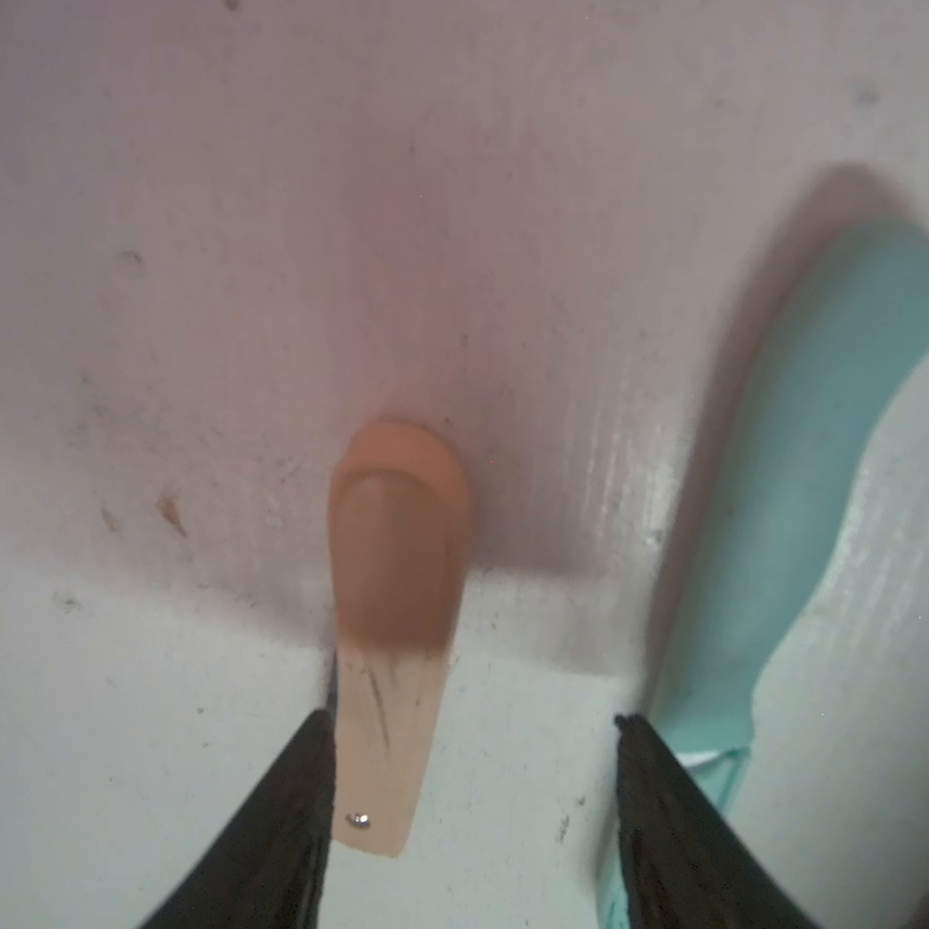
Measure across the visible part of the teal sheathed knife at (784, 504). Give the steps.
Real size: about 2.1 cm
Endpoints: (718, 474), (839, 530)
Size in the image = sqrt((839 - 718)^2 + (530 - 474)^2) = 133 px
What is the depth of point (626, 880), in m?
0.09
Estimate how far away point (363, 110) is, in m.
0.07
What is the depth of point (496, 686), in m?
0.11
